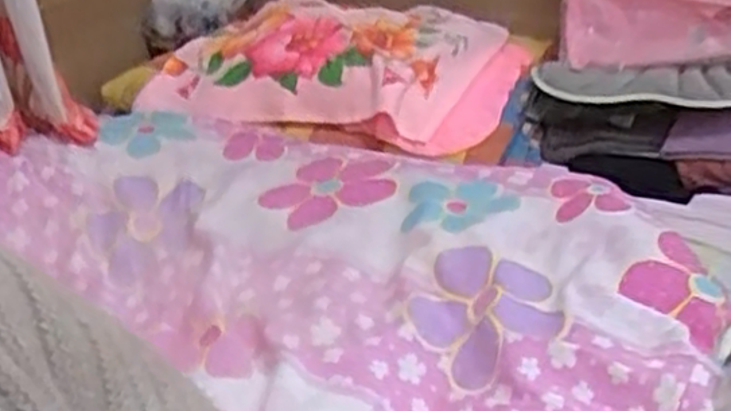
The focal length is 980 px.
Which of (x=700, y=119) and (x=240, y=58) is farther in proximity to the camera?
(x=240, y=58)

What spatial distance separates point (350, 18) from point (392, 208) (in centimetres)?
62.4

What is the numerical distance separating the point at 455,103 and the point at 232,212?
399mm

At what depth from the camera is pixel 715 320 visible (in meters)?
1.059

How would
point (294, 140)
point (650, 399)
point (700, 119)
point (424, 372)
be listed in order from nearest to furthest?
point (650, 399) → point (424, 372) → point (700, 119) → point (294, 140)

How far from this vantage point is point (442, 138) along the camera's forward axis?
151.7 centimetres

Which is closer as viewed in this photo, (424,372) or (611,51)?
(424,372)

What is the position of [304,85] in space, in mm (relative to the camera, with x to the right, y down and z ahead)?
(-104, -206, 1701)

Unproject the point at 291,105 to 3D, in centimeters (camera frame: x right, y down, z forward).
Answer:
(-12.9, -17.3, 171.7)

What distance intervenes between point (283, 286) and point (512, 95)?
26.78 inches

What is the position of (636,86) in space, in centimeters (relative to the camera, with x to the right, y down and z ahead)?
(42.0, -18.4, 152.6)

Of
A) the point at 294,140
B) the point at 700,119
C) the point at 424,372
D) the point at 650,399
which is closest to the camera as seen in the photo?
the point at 650,399

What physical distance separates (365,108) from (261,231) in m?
0.358

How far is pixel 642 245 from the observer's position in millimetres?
1171

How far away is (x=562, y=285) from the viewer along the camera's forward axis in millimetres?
1108

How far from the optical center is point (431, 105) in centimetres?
158.2

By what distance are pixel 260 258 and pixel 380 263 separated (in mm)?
166

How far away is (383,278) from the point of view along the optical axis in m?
1.179

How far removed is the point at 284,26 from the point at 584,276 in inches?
33.67

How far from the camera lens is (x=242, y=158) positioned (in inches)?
62.38

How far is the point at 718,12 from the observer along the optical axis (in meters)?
1.535

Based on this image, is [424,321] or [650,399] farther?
[424,321]

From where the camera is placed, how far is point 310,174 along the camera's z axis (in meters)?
1.495
